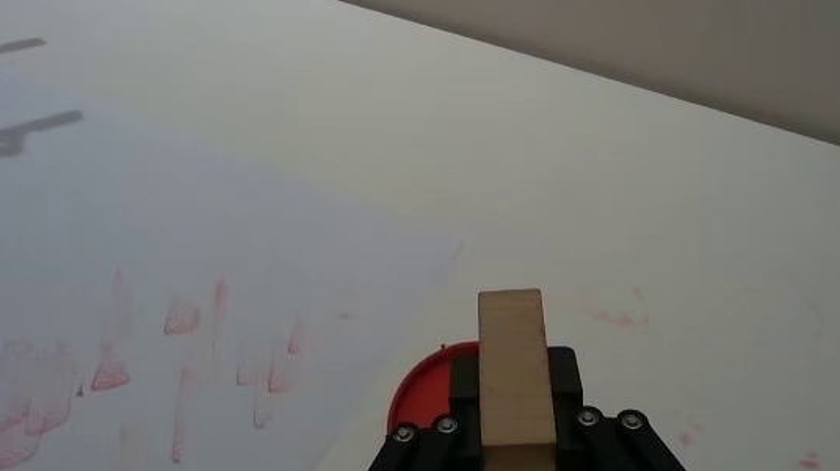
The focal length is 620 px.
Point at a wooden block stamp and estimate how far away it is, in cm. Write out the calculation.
Location: (514, 382)
Opposite edges: (478, 391), (551, 389)
Size in pixels = sqrt((551 - 478)^2 + (391 - 389)^2) = 73 px
True size ≈ 1.8 cm
Distance = focal length * true size / size in pixels = 620 * 1.8 / 73 = 15.3 cm
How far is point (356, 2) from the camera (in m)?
0.434
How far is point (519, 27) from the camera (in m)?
0.402
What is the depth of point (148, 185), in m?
0.282
